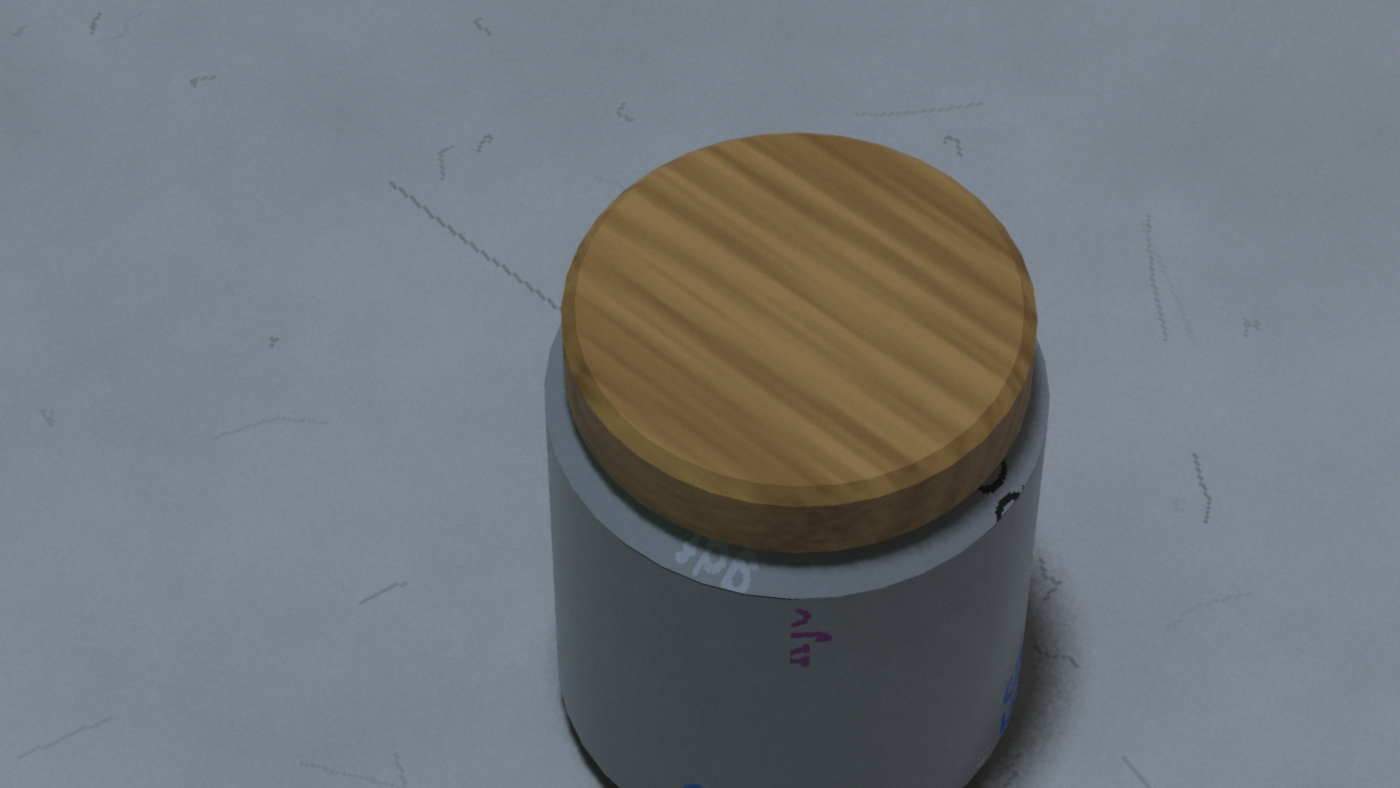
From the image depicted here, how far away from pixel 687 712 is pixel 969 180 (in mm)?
150

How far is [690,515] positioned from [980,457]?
41 millimetres

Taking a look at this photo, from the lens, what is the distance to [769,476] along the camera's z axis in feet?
1.848

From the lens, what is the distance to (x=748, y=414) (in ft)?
1.869

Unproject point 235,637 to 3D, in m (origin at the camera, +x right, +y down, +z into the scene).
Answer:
(-0.075, 0.039, 0.661)

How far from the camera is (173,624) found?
26.08 inches

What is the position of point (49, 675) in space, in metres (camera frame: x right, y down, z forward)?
(-0.104, 0.045, 0.657)

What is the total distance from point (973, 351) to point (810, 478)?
3.2 cm

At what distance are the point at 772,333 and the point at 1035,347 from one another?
4.5 centimetres

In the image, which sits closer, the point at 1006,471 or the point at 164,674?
the point at 1006,471

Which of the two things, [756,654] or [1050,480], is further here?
[1050,480]

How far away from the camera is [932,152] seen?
2.372ft

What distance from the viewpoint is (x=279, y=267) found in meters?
0.707

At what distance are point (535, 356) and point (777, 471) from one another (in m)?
0.138

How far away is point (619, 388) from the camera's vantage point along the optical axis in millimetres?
572

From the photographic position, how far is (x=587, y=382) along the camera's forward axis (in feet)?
1.883

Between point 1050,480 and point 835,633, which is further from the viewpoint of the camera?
point 1050,480

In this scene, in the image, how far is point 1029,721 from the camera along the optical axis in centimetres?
65.1

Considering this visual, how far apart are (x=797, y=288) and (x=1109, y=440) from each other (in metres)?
0.118

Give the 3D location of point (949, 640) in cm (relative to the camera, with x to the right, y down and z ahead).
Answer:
(3.6, 3.6, 59.7)

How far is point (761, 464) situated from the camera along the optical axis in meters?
0.564
